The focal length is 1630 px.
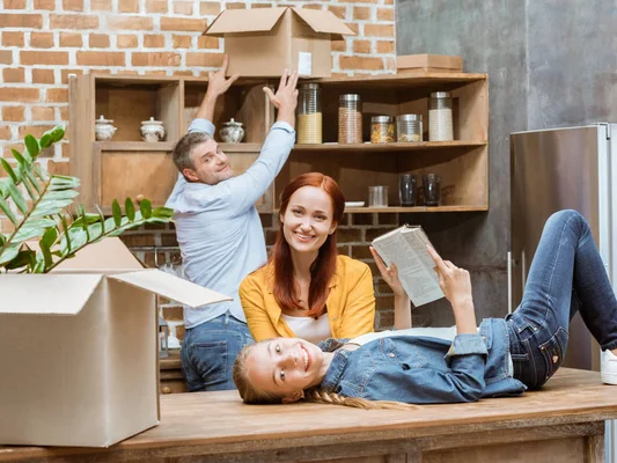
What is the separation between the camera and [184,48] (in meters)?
7.65

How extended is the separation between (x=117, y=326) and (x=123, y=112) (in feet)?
14.1

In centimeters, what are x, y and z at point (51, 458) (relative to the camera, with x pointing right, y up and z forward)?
(-50, -45, 320)

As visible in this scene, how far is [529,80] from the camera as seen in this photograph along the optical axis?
23.6 ft

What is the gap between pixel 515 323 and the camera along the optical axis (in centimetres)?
457

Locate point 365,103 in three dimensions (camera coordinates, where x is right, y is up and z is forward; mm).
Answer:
(276, 623, 7945)

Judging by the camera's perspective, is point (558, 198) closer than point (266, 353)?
No

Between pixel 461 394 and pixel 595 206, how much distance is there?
2.84m

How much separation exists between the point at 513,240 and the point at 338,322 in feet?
6.84

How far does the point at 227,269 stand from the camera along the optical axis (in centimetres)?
658

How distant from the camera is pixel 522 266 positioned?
23.2 feet

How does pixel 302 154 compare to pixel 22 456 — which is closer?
pixel 22 456

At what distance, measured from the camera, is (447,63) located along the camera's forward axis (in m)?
7.52

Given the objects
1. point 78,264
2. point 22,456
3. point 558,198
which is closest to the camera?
point 22,456

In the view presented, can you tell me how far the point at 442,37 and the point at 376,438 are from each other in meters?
4.55

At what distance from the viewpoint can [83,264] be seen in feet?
17.0

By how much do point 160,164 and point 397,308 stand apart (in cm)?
209

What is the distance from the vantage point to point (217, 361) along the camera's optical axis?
630cm

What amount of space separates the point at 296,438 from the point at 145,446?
0.36 m

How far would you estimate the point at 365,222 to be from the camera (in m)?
8.12

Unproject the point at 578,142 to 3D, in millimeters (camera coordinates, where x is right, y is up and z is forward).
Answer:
(1122, 368, 6782)

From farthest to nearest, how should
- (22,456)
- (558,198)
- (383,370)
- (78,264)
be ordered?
1. (558,198)
2. (78,264)
3. (383,370)
4. (22,456)

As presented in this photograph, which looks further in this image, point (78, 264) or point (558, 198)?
point (558, 198)
